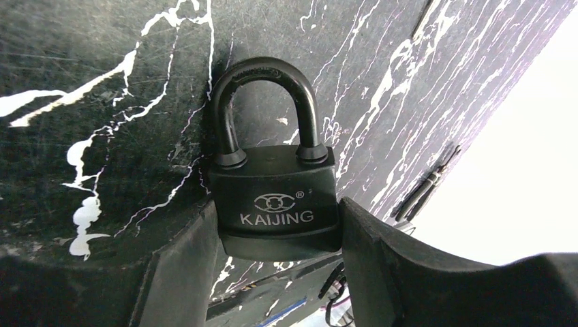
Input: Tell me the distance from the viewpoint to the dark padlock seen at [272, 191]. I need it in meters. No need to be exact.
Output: The dark padlock seen at [272, 191] sits about 0.12 m away.
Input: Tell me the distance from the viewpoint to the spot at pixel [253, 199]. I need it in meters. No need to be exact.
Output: The spot at pixel [253, 199] sits about 0.12 m away.
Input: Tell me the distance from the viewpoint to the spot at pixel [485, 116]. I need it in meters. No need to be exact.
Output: The spot at pixel [485, 116] sits about 0.54 m away.
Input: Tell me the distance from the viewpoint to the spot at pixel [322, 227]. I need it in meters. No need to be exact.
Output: The spot at pixel [322, 227] sits about 0.13 m away.
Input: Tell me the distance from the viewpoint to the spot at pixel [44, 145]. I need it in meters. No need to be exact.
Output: The spot at pixel [44, 145] sits about 0.08 m away.
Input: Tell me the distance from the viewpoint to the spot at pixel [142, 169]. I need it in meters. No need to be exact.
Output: The spot at pixel [142, 169] sits about 0.11 m away.
